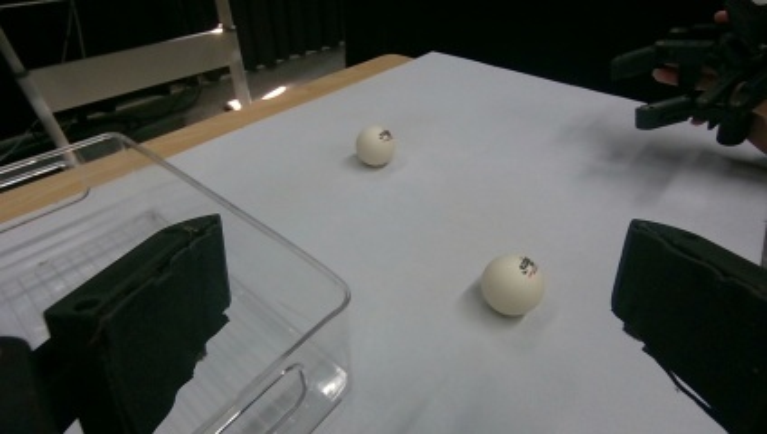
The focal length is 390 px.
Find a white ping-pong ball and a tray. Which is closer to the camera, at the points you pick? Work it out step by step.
White ping-pong ball: at (512, 277), depth: about 24.4 cm
Tray: at (91, 216), depth: about 34.6 cm
Compare the depths: 24.4 < 34.6
Closer: white ping-pong ball
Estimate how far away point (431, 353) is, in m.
0.243
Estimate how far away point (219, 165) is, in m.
0.410
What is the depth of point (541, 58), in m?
0.925
